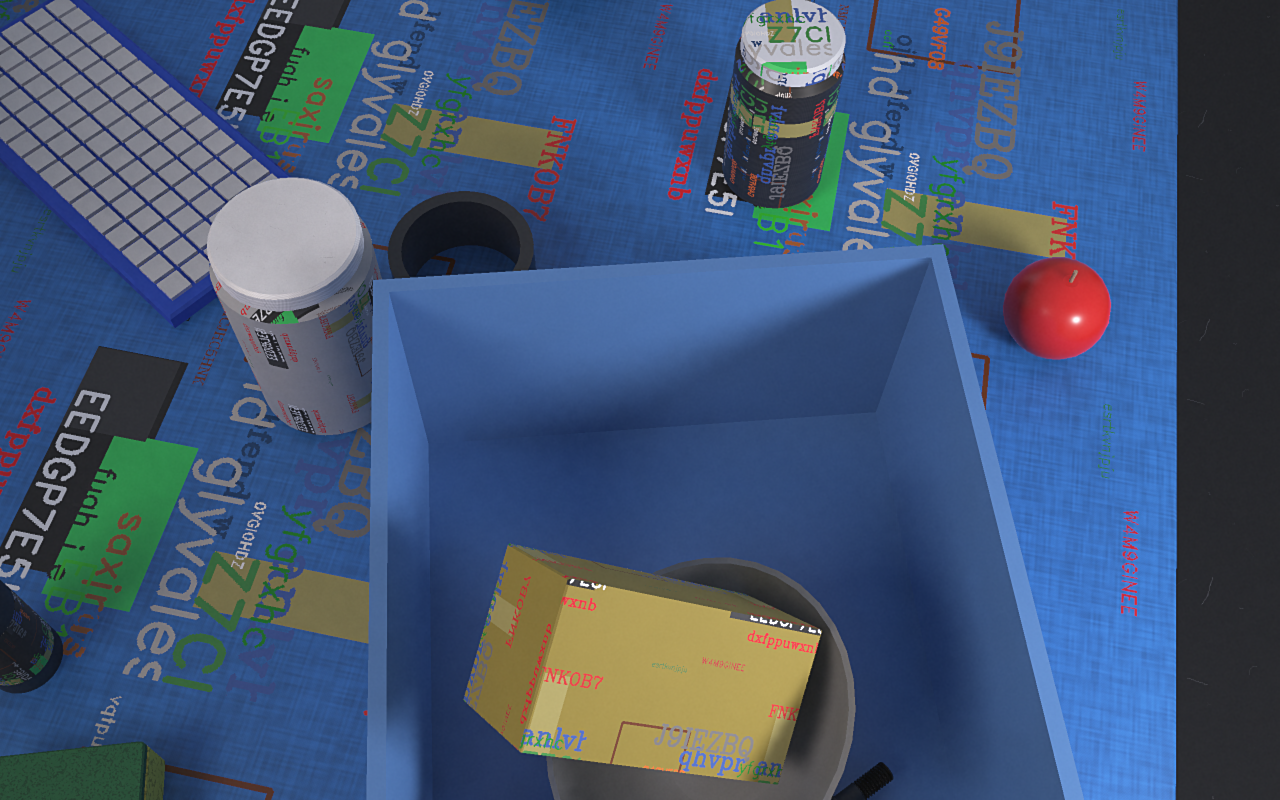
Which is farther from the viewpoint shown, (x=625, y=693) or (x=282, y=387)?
(x=282, y=387)

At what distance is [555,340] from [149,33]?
48.4 centimetres

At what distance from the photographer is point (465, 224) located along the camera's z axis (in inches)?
34.49

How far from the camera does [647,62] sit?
3.228 ft

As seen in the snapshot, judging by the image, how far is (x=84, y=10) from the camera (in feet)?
3.217

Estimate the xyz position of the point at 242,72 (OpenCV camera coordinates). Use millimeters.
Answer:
(-296, -244, 971)

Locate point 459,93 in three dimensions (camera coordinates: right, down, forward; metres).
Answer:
(-0.133, -0.226, 0.965)

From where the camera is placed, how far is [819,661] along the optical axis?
614 mm

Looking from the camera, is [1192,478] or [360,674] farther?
[1192,478]

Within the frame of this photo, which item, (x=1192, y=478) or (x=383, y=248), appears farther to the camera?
(x=1192, y=478)

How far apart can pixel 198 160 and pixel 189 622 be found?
334 mm

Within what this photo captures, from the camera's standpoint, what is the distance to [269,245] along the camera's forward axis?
706mm

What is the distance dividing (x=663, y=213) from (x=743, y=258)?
0.237m

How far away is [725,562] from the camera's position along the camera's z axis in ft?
2.083

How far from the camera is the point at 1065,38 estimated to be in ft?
3.294

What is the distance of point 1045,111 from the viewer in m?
0.967

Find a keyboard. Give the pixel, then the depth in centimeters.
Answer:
(120, 150), 91.0 centimeters

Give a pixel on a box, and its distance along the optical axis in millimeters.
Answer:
[639,669], 542 millimeters

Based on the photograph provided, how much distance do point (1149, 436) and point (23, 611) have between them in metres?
0.674
